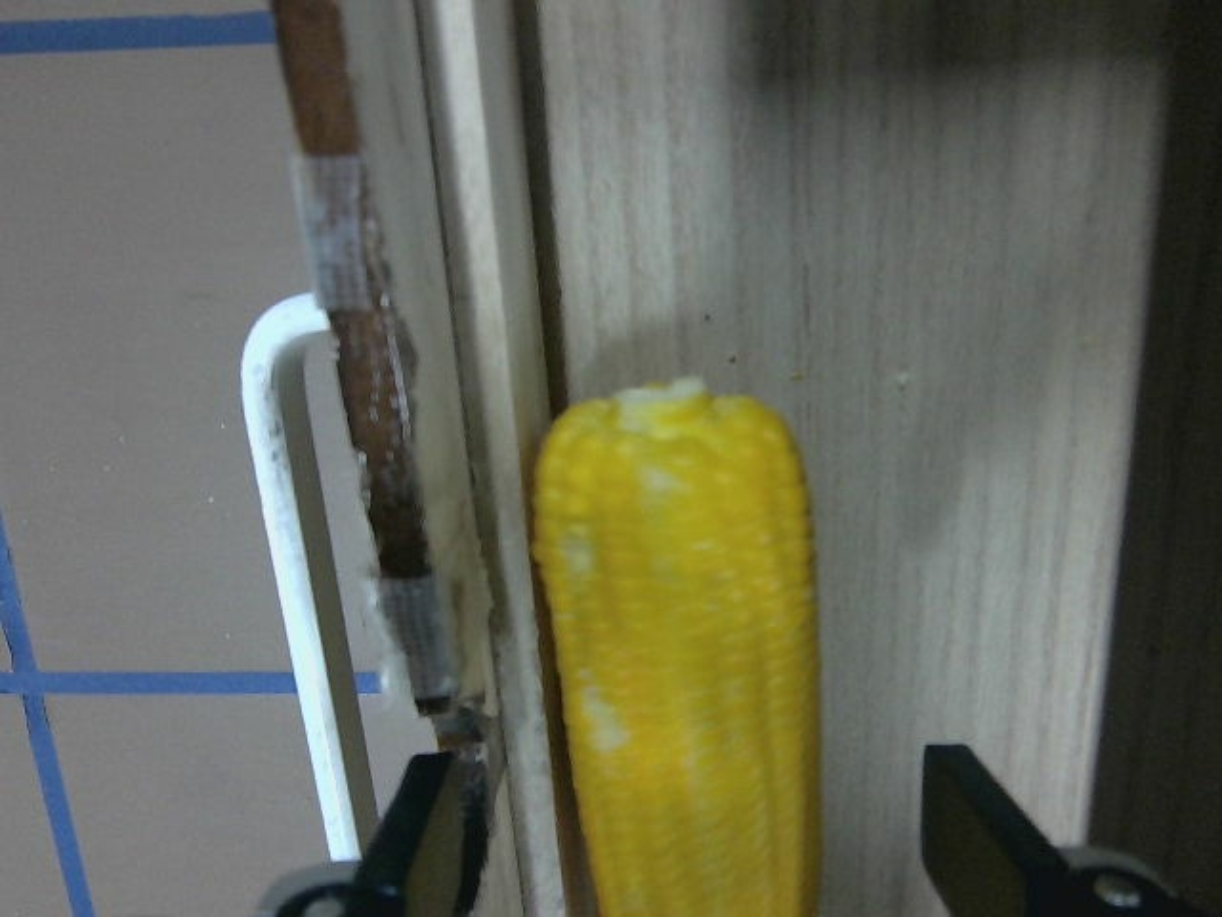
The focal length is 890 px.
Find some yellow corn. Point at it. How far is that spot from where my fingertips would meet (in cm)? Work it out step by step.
Where the fingertips would meet: pixel (684, 779), depth ≈ 16.0 cm
Yellow corn: pixel (673, 530), depth ≈ 15.3 cm
Forward = object depth - fingertip depth = 15.3 - 16.0 = -0.7 cm
Right of the fingertips ≈ -0.3 cm
Down from the fingertips ≈ -4.6 cm
Straight-line distance = √(forward² + right² + down²) = √((-0.7)² + (-0.3)² + (-4.6)²) = 4.7 cm
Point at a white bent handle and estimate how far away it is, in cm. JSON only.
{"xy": [294, 323], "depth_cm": 16.1}
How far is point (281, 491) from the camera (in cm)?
17.2
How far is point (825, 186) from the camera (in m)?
0.178
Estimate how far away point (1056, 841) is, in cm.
22.4
